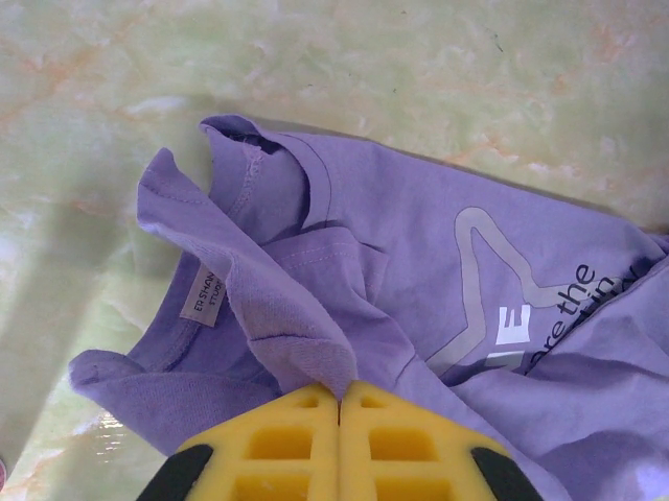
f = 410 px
Question: checking depth order, pixel (379, 251) or pixel (303, 364) nearer the camera?
A) pixel (303, 364)
B) pixel (379, 251)
Answer: A

Question: Check: pixel (512, 225) nearer than 10 cm to camera?
A) No
B) Yes
Answer: A

Question: For this image, is the camera closer to pixel (631, 139) or not, when compared with pixel (330, 112)?
A) Yes
B) No
Answer: B

Question: distance camera pixel (56, 394)
A) 20 cm
B) 9 cm
C) 14 cm
D) 6 cm
Answer: A

Question: Find the real distance, not the image one, between pixel (56, 394) and pixel (379, 251).
A) 67 cm
B) 28 cm
C) 44 cm
D) 18 cm
Answer: D

